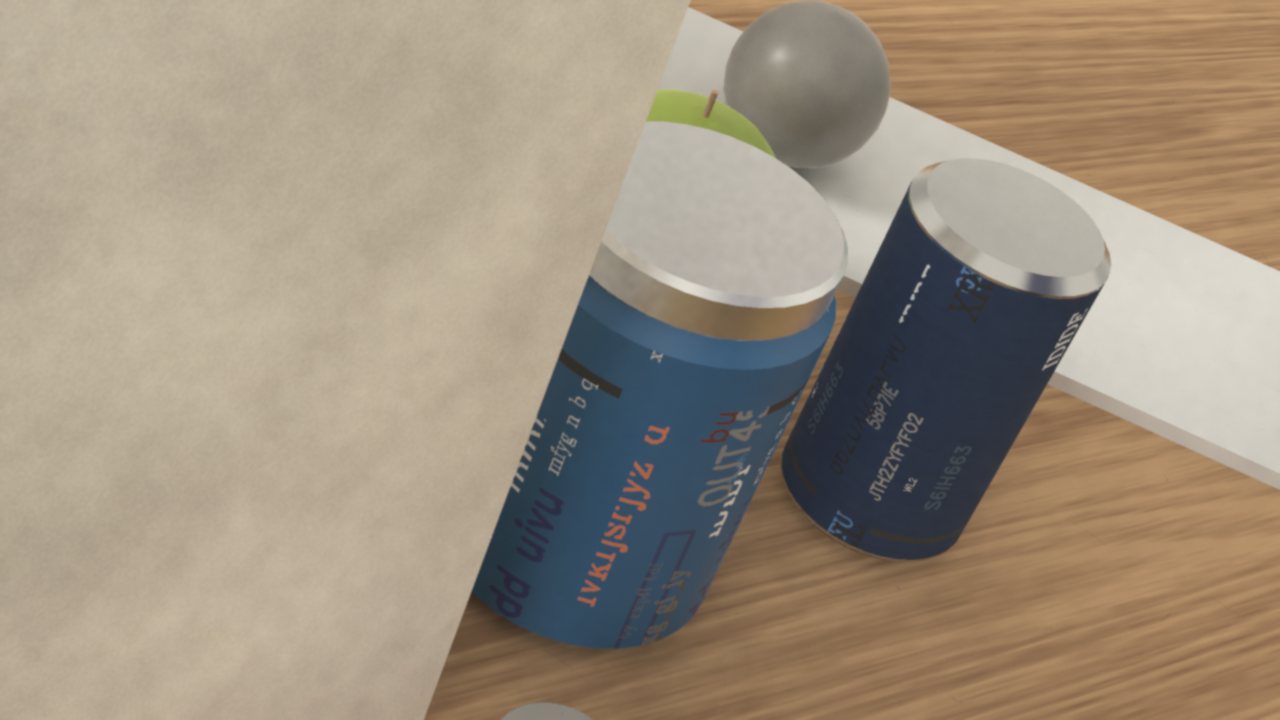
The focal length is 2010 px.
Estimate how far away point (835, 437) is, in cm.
64.0
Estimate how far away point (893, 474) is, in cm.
63.2
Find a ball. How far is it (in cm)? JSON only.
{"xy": [809, 82], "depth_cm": 77.1}
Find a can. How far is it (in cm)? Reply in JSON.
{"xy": [942, 357], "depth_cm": 60.4}
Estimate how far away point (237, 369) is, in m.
0.371
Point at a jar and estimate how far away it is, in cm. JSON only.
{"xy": [666, 392], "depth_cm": 52.0}
